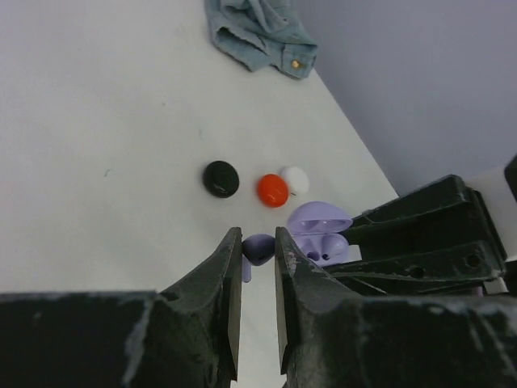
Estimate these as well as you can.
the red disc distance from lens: 435 millimeters
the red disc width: 47 millimeters
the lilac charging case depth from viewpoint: 202 millimeters
